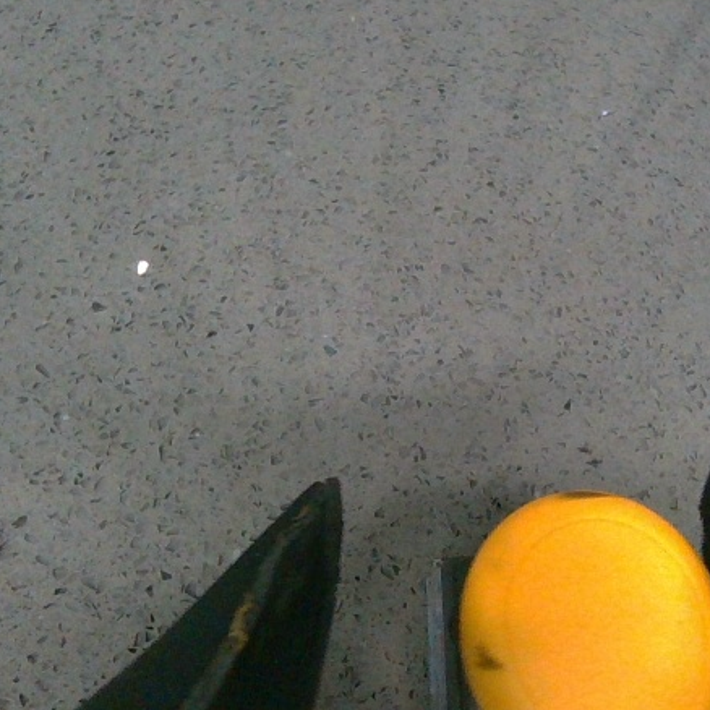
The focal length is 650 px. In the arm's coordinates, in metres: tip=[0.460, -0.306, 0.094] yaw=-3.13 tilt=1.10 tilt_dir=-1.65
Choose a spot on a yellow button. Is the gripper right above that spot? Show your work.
Yellow button: at (592, 615)
Going straight down, the gripper lands at: (431, 587)
Error right in the picture ≈ 0.007 m
Error up in the picture ≈ -0.020 m
Picture right, in the arm's axes = (cos(yaw), sin(yaw)) = (cos(-3.13), sin(-3.13)) = (-1.000, -0.012)
Picture up, in the arm's axes = (-sin(yaw), cos(yaw)) = (0.012, -1.000)
Move = error right * picture right + error up * picture up = 0.007 * (-1.000, -0.012) + (-0.020) * (0.012, -1.000) = (-0.007, 0.020) m
New position = tip + move = (0.460, -0.306) + (-0.007, 0.020) = (0.453, -0.286) m
Distance to move = sqrt((-0.007)^2 + 0.020^2) = 0.021 m
Lined up (within 0.02 m)? 0.021 >= 0.02, so no
